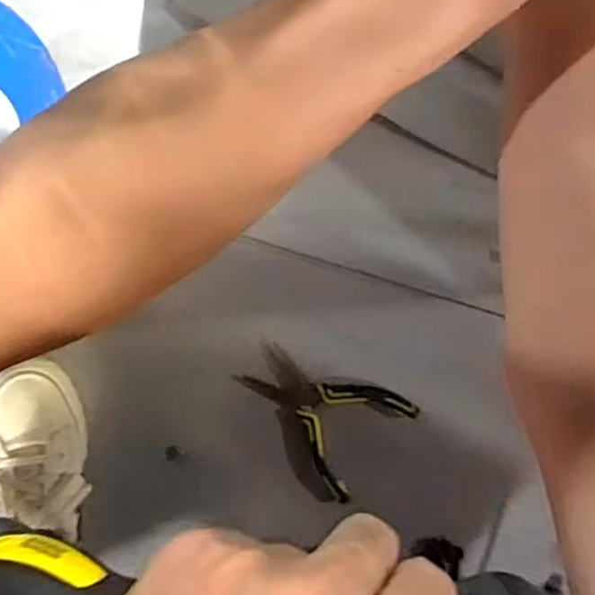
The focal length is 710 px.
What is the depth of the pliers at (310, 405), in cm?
67.6
